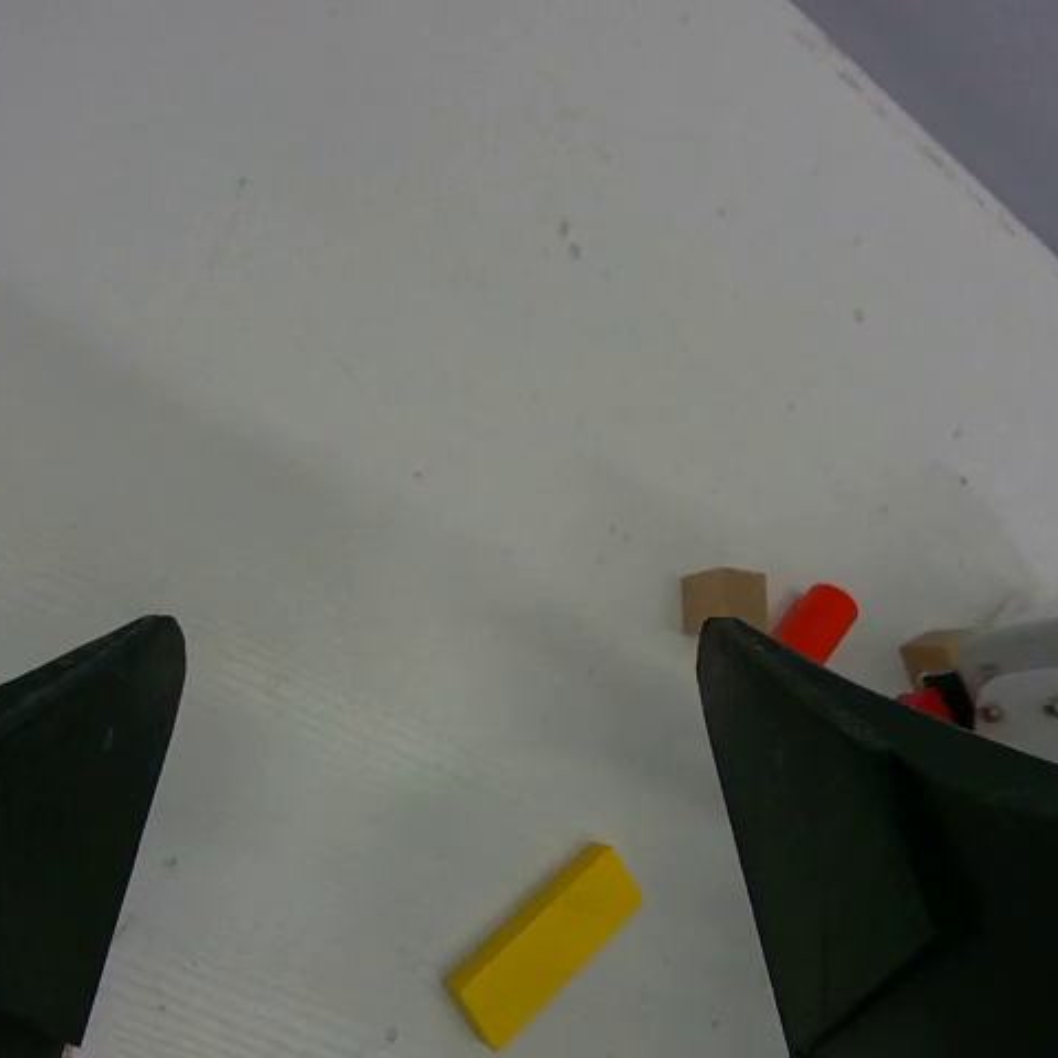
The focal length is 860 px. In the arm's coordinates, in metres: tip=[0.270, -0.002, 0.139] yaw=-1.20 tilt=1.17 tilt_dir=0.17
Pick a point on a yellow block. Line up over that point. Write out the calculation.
Yellow block: pixel (501, 986)
Where the gripper would land: (260, 727)
Gap right in the picture ≈ 0.083 m
Gap up in the picture ≈ -0.082 m
Picture right, in the arm's axes = (cos(yaw), sin(yaw)) = (cos(-1.20), sin(-1.20)) = (0.362, -0.932)
Picture up, in the arm's axes = (-sin(yaw), cos(yaw)) = (0.932, 0.362)
Move = gap right × picture right + gap up × picture up = 0.083 × (0.362, -0.932) + (-0.082) × (0.932, 0.362) = (-0.046, -0.107) m
New position = tip + move = (0.270, -0.002) + (-0.046, -0.107) = (0.224, -0.109) m
Distance to move = √((-0.046)² + (-0.107)²) = 0.116 m
Already lined up (within 0.02 m)? 0.116 ≥ 0.02, so no
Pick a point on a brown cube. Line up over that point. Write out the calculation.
Brown cube: pixel (717, 594)
Where the gripper would land: (260, 727)
Gap right in the picture ≈ 0.170 m
Gap up in the picture ≈ 0.055 m
Picture right, in the arm's axes = (cos(yaw), sin(yaw)) = (cos(-1.20), sin(-1.20)) = (0.362, -0.932)
Picture up, in the arm's axes = (-sin(yaw), cos(yaw)) = (0.932, 0.362)
Move = gap right × picture right + gap up × picture up = 0.170 × (0.362, -0.932) + 0.055 × (0.932, 0.362) = (0.113, -0.139) m
New position = tip + move = (0.270, -0.002) + (0.113, -0.139) = (0.383, -0.141) m
Distance to move = √(0.113² + (-0.139)²) = 0.179 m
Already lined up (within 0.02 m)? 0.179 ≥ 0.02, so no
